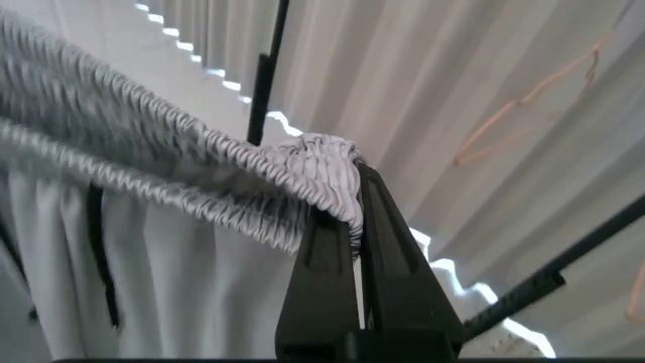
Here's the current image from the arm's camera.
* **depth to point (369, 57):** 1.318 metres
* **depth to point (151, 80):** 1.780 metres
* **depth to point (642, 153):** 0.860 metres
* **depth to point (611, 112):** 0.870 metres
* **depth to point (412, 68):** 1.208 metres
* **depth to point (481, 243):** 1.268 metres
